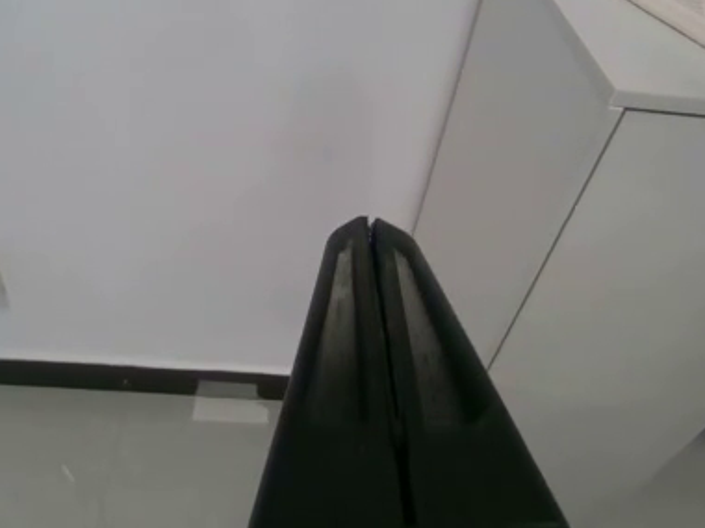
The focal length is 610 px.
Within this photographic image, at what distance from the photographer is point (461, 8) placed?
0.56 meters

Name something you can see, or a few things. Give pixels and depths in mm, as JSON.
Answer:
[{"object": "cabinet", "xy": [657, 258], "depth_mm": 391}]

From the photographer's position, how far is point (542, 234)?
398 millimetres

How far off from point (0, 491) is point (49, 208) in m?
0.44

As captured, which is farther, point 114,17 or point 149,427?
point 149,427

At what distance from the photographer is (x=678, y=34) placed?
1.237 feet

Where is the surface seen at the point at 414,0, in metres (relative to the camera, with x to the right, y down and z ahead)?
(0.055, -0.238, 0.550)

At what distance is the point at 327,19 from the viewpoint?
1.837 ft

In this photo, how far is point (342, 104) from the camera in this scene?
619mm

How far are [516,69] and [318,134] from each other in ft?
0.81

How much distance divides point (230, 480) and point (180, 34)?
2.070 feet

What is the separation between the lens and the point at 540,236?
40.1cm

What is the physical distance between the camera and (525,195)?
0.43 meters

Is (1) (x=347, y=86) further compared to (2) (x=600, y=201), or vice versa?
(1) (x=347, y=86)

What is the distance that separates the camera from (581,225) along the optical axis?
14.56 inches

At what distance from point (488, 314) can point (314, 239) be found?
31.3cm

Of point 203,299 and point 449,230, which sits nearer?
point 449,230

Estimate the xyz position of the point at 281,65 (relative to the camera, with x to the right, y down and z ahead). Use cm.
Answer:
(-7.0, -19.4, 58.8)
